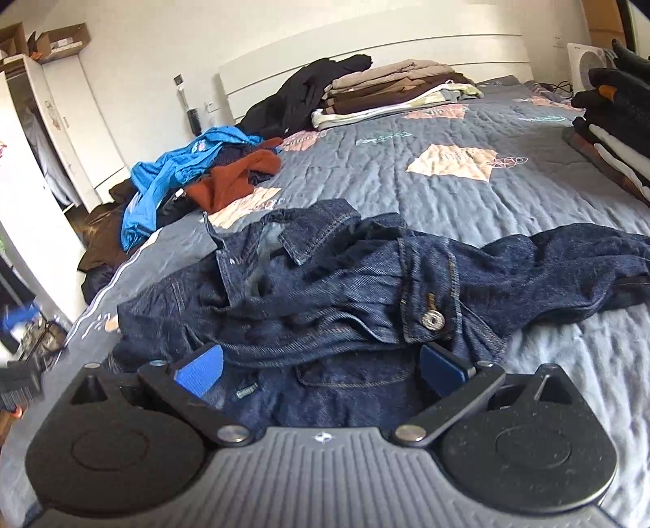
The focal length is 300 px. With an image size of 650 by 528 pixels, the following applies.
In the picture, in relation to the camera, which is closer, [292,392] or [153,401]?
[153,401]

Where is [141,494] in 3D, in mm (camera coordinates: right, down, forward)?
(-30, 37, 33)

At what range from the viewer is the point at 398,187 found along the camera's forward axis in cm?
54.3

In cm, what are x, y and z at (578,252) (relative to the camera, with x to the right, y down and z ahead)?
(26.9, -2.3, 23.2)

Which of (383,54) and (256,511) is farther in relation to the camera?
(383,54)

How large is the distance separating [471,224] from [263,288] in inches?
11.92

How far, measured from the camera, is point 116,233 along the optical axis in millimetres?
942

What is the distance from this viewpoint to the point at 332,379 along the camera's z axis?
263mm

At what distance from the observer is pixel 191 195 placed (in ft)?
2.419

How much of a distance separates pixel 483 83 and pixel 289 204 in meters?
1.264

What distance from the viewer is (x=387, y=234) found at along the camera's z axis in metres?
0.325

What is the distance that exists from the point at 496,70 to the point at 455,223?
4.458 feet

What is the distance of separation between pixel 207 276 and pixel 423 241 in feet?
1.077

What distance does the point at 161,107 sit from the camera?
1.576 meters

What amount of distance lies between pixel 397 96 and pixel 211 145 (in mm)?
715

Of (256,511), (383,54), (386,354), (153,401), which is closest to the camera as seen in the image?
(256,511)

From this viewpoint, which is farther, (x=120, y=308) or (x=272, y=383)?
(x=120, y=308)

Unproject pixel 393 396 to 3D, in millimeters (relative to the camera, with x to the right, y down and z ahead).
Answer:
(59, 102, 235)

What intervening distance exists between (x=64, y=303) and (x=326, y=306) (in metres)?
1.888

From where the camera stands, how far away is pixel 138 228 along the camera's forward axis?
0.848m

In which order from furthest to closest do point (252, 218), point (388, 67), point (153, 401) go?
point (388, 67)
point (252, 218)
point (153, 401)

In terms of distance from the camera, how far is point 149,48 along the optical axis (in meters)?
1.295

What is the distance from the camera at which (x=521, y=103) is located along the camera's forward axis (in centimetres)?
81.2
